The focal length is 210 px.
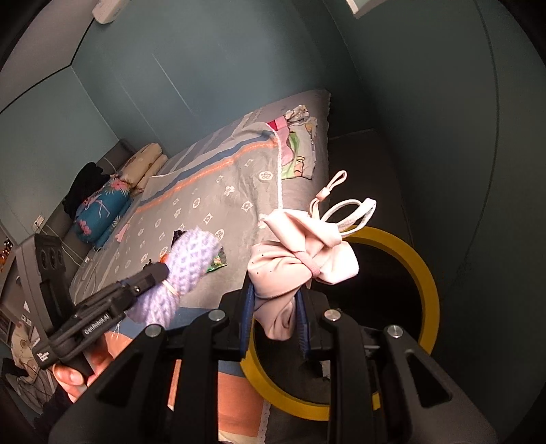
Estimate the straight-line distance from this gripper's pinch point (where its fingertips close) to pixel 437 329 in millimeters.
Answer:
198

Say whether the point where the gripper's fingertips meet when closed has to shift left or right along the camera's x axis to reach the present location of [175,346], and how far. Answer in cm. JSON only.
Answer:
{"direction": "left", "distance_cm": 3.9}

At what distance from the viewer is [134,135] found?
6.511 feet

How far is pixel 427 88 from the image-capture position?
0.813ft

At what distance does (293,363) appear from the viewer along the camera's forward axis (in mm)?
332

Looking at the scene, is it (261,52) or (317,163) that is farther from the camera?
(261,52)

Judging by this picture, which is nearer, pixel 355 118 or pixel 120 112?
pixel 355 118

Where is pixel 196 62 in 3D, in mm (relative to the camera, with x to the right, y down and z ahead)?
(-665, -1342, 1301)

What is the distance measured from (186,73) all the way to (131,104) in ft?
2.861

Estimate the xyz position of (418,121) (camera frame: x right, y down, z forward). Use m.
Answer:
(0.356, -0.248, 0.387)

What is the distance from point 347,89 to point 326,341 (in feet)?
5.569

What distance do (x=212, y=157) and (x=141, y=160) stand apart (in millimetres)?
1341

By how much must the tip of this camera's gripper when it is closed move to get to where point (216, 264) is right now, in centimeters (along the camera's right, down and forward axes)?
(-14.2, 6.5, 35.5)

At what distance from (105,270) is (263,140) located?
119.1 centimetres

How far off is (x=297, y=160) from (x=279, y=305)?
1.984 ft

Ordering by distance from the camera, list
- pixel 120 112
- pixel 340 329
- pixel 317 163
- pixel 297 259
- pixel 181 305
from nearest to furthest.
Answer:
pixel 340 329 < pixel 297 259 < pixel 181 305 < pixel 317 163 < pixel 120 112

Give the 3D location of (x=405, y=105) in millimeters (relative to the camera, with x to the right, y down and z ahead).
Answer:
(373, -332, 446)

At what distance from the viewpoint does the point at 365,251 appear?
0.983 feet

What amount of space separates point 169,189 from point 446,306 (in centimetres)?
130.7

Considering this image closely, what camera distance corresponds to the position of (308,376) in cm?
33.9

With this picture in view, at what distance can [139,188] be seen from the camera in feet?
5.667

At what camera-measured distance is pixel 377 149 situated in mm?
1284

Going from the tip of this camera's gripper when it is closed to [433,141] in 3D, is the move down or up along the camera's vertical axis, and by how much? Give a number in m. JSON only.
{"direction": "up", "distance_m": 0.208}

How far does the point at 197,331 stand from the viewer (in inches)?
2.72

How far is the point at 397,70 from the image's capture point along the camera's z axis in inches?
14.51

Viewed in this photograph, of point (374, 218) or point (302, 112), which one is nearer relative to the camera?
point (302, 112)

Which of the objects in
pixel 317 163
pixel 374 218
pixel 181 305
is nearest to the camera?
pixel 181 305
